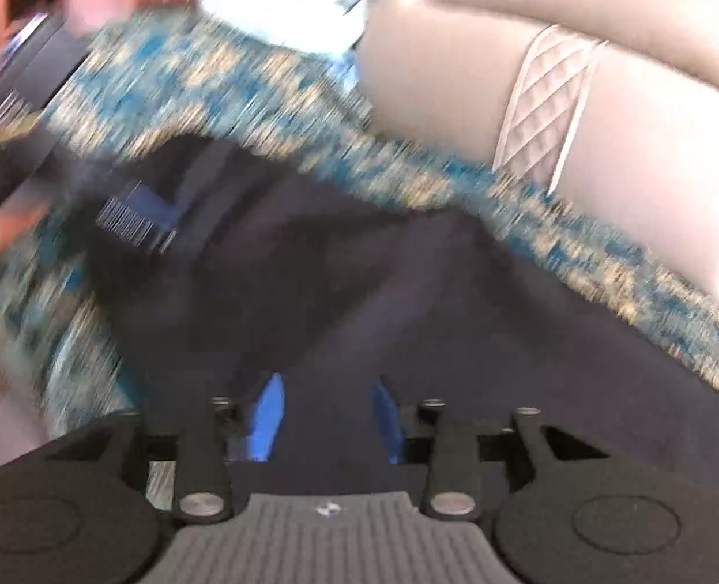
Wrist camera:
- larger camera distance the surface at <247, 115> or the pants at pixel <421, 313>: the surface at <247, 115>
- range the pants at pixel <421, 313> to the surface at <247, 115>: 41 cm
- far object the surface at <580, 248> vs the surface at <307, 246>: the surface at <580, 248>
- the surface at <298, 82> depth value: 59 cm
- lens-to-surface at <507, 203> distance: 47 cm
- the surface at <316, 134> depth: 60 cm
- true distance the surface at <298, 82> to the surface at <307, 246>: 41 cm
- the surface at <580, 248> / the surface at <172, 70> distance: 53 cm
